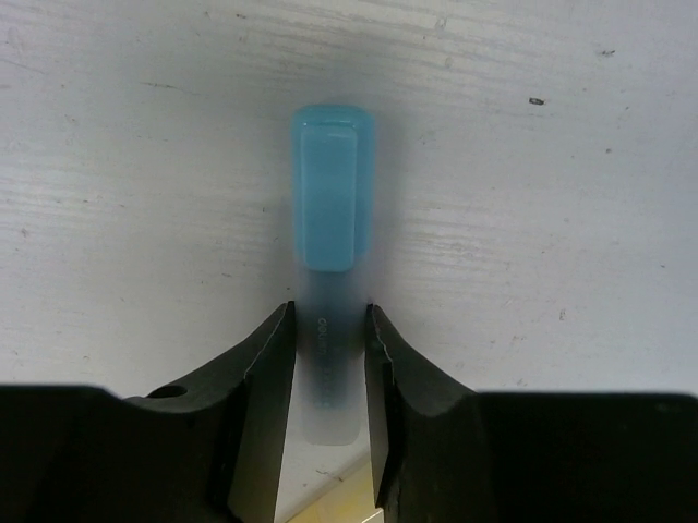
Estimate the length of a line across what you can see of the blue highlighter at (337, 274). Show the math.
Physical size ≈ 2.2 cm
Endpoints: (298, 274), (366, 274)
Size in the image = 366 - 298 = 68 px
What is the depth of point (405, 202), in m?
0.134
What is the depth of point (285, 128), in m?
0.126
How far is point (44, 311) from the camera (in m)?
0.149
